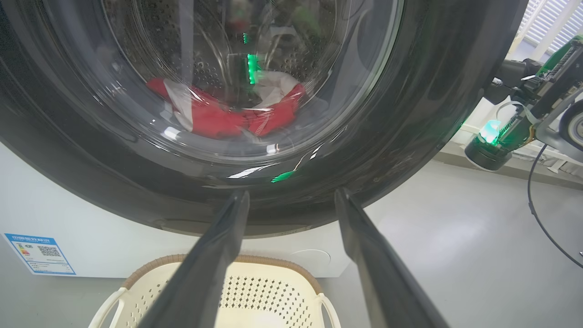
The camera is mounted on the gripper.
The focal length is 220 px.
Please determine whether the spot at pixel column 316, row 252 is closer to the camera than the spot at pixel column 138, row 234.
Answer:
No.
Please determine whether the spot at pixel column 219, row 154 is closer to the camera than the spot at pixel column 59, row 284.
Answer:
Yes.
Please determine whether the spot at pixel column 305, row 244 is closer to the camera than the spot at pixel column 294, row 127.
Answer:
No.
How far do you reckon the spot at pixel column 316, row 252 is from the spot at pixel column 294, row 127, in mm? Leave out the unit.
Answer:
259
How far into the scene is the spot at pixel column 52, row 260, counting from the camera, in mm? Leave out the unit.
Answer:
343
